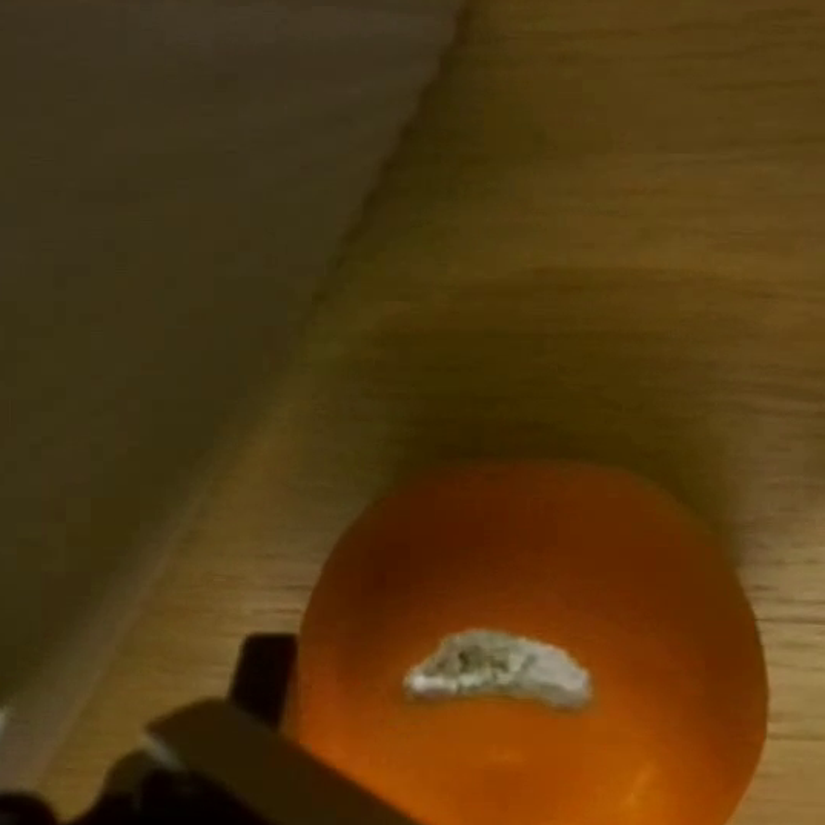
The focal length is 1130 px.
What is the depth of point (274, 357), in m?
0.201
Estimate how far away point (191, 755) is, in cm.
11.1
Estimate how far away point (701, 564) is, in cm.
17.1
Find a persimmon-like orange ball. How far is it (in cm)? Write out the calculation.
Pixel: (532, 696)
Opposite edges: (344, 535), (747, 784)
Size in pixels = sqrt((747 - 344)**2 + (784 - 535)**2) = 474 px
True size ~ 7.1 cm
Depth = focal length * true size / size in pixels = 1130 * 7.1 / 474 = 16.9 cm
